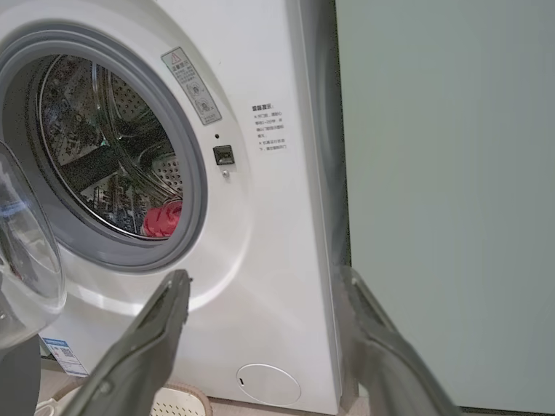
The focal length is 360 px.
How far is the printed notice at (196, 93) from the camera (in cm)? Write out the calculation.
True span ≈ 8.4 cm
Edge pixels: (170, 51), (214, 121)
Span in pixels = sqrt((214 - 170)^2 + (121 - 51)^2) = 83 px
Depth = focal length * true span / span in pixels = 360 * 8.4 / 83 = 36.4 cm
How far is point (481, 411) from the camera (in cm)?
52.9
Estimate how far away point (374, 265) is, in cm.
42.5
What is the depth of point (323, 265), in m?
0.443
